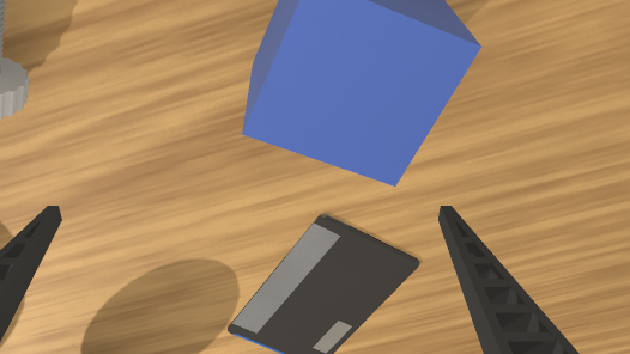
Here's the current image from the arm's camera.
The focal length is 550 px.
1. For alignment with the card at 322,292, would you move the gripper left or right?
Right
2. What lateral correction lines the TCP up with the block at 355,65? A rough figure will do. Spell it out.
Right three centimetres
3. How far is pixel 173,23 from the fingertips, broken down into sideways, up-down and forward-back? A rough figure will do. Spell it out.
Left three centimetres / up four centimetres / forward six centimetres
